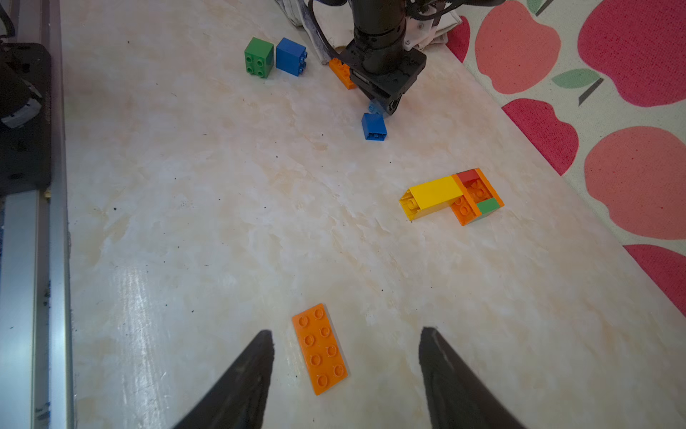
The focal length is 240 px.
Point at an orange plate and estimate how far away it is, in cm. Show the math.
Position in the image: (320, 349)
Edges: (303, 355), (337, 343)
Apparent size = √((337 − 303)² + (355 − 343)²) = 36 px
Actual size ≈ 3.3 cm
Distance from the camera = focal length × actual size ÷ apparent size = 240 × 3.3 ÷ 36 = 22.0 cm
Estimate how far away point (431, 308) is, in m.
0.28
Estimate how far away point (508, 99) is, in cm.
53.4
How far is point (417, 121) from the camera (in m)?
0.43
